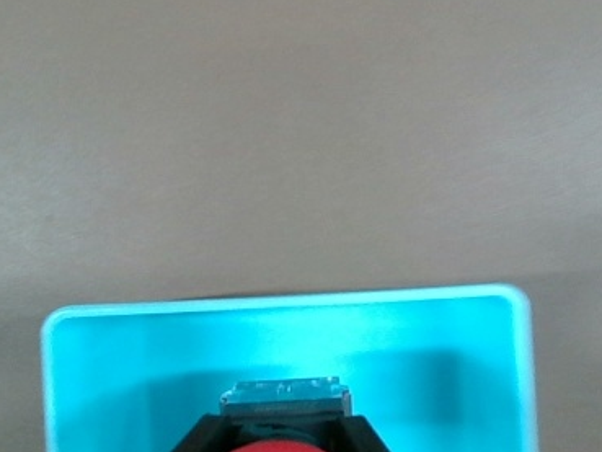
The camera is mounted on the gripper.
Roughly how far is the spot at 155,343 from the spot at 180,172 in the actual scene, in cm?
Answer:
Somewhere around 6.8 cm.
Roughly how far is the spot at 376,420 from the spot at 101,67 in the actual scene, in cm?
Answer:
Somewhere around 17.9 cm.
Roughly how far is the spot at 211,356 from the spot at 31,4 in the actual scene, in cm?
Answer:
Somewhere around 16.1 cm.
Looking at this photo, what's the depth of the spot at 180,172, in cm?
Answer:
Looks like 25.6 cm.
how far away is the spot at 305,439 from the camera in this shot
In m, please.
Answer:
That's 0.140 m.
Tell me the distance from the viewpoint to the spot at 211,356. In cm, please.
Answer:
That's 25.2 cm.
